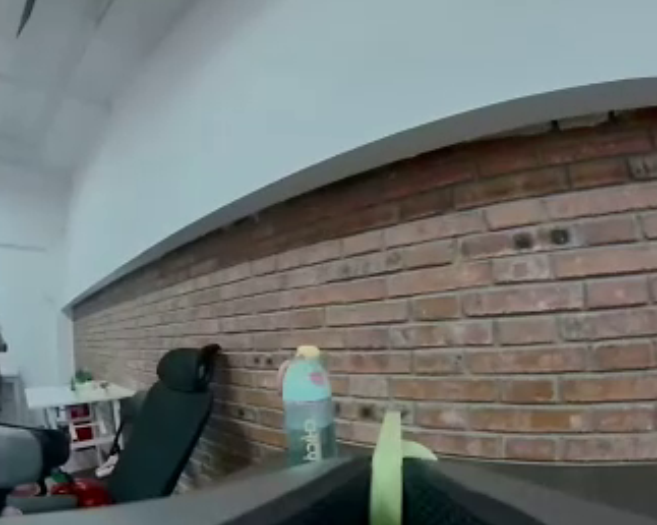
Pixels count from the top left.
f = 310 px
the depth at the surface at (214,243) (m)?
Approx. 1.192 metres
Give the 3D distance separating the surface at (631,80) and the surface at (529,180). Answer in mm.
Approx. 266 millimetres
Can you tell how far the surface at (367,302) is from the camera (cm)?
Approx. 72.8 centimetres
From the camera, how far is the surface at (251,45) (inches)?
Approx. 40.8 inches
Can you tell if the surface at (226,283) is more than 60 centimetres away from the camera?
Yes
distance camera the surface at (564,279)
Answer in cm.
Approx. 46.5 centimetres
